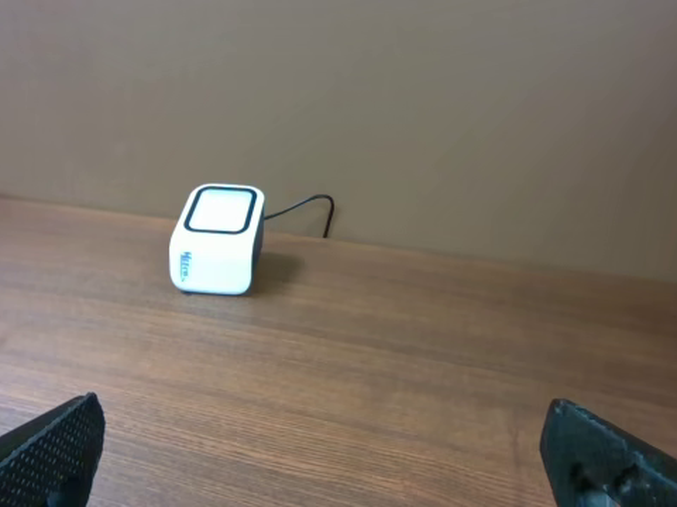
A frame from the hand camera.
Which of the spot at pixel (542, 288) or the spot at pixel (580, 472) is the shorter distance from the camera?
the spot at pixel (580, 472)
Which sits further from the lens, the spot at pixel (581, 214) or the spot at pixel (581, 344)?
the spot at pixel (581, 214)
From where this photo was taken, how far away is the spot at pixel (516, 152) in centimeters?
56.1 cm
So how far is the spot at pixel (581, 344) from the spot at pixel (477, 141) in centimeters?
26.0 cm
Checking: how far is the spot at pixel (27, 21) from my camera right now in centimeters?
59.6 cm
